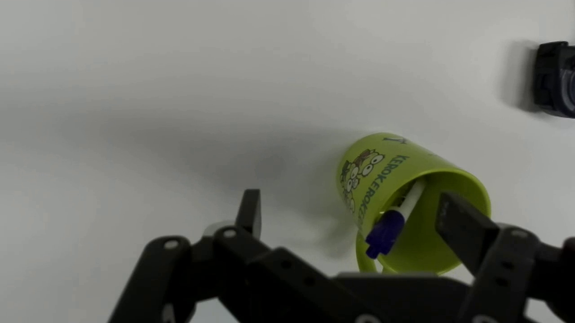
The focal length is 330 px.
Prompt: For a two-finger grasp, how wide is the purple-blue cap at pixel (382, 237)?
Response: 1.5 centimetres.

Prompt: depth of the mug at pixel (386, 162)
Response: 23.8 centimetres.

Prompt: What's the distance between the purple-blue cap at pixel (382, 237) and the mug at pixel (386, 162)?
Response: 6.1 centimetres.

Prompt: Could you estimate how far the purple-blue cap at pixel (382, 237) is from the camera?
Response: 19.9 centimetres.

